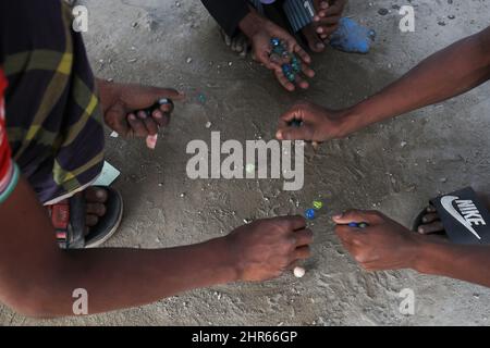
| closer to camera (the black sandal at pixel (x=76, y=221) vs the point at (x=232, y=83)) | black sandal at pixel (x=76, y=221) |
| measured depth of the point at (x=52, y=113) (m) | 1.0 |
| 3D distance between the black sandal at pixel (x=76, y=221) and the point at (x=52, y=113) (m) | 0.3 |
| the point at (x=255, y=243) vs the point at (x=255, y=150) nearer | point at (x=255, y=243) |
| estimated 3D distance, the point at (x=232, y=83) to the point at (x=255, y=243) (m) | 0.5 |
